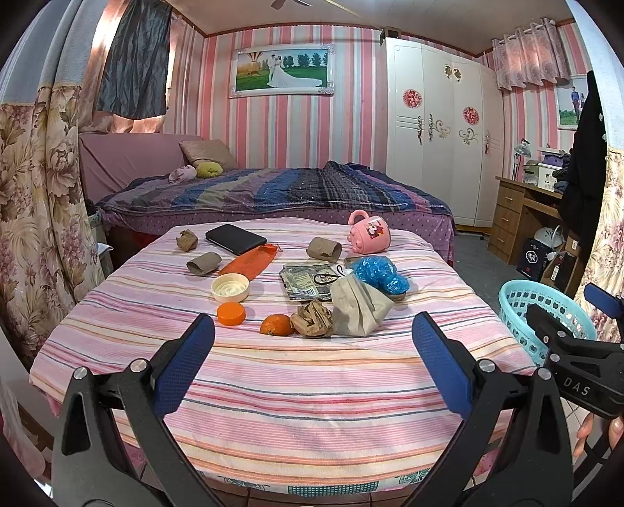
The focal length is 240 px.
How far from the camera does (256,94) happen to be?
255.8cm

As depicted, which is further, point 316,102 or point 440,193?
point 316,102

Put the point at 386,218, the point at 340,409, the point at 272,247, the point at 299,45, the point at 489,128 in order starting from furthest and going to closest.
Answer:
the point at 299,45
the point at 489,128
the point at 386,218
the point at 272,247
the point at 340,409

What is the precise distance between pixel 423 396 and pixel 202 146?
3.001m

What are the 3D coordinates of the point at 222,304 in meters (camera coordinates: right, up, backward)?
(-0.125, -0.078, -0.315)

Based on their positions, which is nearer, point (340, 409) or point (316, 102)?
point (340, 409)

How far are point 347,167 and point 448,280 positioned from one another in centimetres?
248.9

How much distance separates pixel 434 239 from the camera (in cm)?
105.1

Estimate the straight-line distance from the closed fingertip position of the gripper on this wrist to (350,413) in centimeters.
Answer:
13.1

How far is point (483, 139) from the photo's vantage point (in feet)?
6.749

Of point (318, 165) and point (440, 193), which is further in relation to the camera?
point (318, 165)

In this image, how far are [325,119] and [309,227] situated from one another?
2.578 meters

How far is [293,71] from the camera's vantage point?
2428 millimetres

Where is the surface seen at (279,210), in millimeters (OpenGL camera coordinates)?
(-147, 168, -1069)

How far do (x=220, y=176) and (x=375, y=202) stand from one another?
141.1 centimetres

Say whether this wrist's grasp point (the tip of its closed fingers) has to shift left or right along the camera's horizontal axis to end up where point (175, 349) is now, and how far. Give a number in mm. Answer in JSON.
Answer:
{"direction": "left", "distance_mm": 51}

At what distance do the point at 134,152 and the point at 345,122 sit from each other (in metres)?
2.370

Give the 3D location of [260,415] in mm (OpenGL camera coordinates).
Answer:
(-46, -150, -174)

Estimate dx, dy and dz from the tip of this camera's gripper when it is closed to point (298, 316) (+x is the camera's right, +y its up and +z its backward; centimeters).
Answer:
(-1.5, -4.5, -14.2)

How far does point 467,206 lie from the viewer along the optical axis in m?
2.360

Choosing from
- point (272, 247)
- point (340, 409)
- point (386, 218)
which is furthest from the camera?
point (386, 218)

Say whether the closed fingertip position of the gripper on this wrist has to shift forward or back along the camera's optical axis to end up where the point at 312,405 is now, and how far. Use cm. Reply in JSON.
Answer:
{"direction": "forward", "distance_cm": 5.8}

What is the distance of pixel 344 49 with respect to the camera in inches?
89.73

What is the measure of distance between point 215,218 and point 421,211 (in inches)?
38.48

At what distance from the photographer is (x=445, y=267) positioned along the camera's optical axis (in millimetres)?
446

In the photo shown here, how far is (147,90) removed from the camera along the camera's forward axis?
1423 mm

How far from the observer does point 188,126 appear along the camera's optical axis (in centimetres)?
250.8
